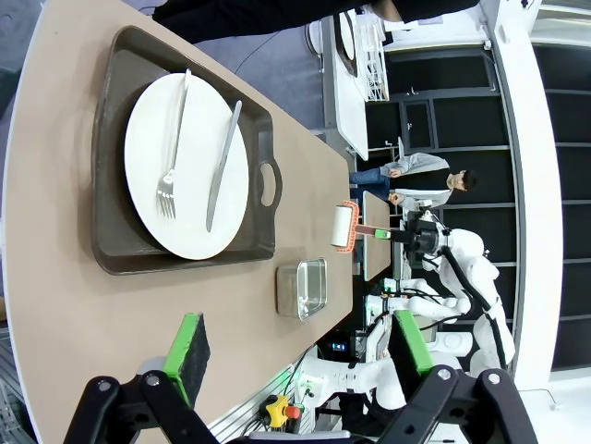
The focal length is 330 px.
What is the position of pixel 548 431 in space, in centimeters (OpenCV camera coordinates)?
(267.6, 215.6, 231.4)

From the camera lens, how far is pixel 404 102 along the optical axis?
429.7cm

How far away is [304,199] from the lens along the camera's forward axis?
0.861 metres

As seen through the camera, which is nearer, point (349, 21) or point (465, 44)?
point (349, 21)

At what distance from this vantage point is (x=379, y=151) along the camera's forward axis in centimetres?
412.5

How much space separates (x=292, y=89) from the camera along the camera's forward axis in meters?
2.658

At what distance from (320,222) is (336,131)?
534mm

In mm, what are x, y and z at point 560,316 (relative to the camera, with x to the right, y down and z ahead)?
(3309, 1114, 3133)

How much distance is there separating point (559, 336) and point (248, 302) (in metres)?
4.402

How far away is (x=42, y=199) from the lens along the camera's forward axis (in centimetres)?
25.4

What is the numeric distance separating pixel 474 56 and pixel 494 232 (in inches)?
97.24

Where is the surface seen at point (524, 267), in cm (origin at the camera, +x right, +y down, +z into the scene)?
(277.9, 49.3, 339.6)

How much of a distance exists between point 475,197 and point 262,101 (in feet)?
13.090

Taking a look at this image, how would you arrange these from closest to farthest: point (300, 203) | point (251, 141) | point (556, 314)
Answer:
1. point (251, 141)
2. point (300, 203)
3. point (556, 314)

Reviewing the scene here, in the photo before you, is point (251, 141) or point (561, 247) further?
point (561, 247)

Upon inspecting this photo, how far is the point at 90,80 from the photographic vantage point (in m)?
0.296

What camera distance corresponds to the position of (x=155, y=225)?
37.3 centimetres

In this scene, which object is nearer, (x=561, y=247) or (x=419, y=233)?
(x=419, y=233)

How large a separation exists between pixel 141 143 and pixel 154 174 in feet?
0.137

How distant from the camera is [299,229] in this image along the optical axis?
82.7 cm

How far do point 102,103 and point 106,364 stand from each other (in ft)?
0.935

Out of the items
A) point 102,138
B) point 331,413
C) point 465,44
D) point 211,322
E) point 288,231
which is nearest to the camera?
point 102,138

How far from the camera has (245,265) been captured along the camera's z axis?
58.9 centimetres
